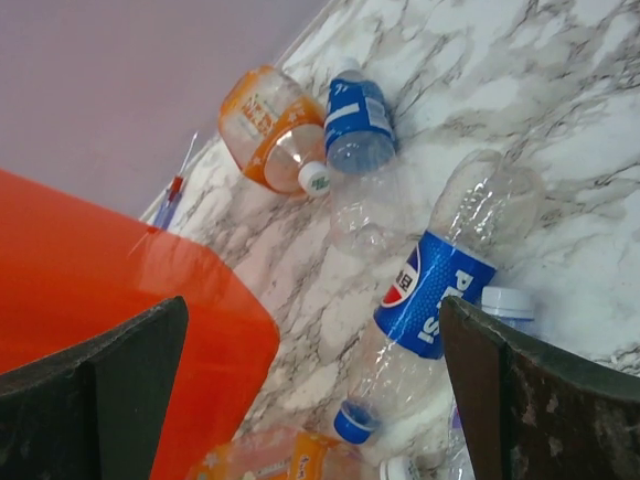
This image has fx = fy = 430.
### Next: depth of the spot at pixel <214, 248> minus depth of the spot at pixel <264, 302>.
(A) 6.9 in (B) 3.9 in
B

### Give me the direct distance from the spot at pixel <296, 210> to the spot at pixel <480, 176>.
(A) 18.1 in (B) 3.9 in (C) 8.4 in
C

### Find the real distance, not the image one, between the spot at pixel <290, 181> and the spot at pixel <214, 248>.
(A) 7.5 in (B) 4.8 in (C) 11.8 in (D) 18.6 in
A

